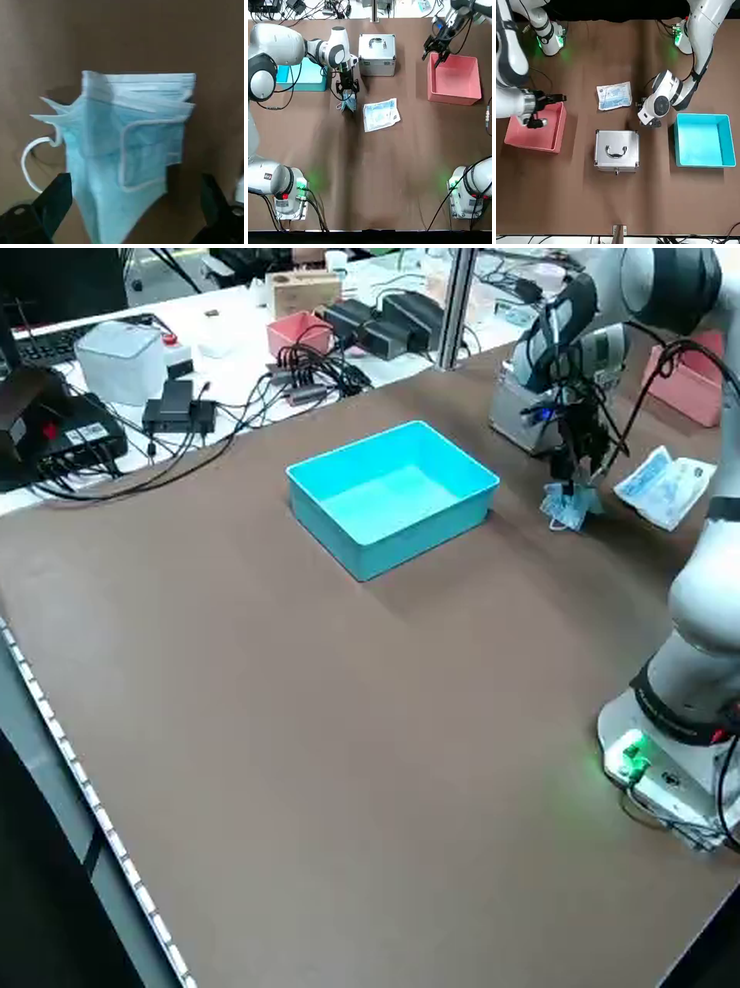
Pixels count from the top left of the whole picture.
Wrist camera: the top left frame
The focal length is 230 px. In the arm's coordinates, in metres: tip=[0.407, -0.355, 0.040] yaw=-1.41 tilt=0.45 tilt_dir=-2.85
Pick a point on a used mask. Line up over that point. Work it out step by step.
Used mask: at (128, 136)
Going straight down, the gripper lands at: (137, 146)
Offset right in the image ≈ -0.006 m
Offset up in the image ≈ 0.010 m
Image right, in the arm's axes = (cos(yaw), sin(yaw)) = (cos(-1.41), sin(-1.41)) = (0.160, -0.987)
Image up, in the arm's axes = (-sin(yaw), cos(yaw)) = (0.987, 0.160)
Move = offset right · image right + offset up · image up = -0.006 · (0.160, -0.987) + 0.010 · (0.987, 0.160) = (0.009, 0.008) m
Target = tip + move = (0.407, -0.355) + (0.009, 0.008) = (0.416, -0.347) m
Distance to move = √(0.009² + 0.008²) = 0.012 m
Already lined up (within 0.02 m)? 0.012 < 0.02, so yes
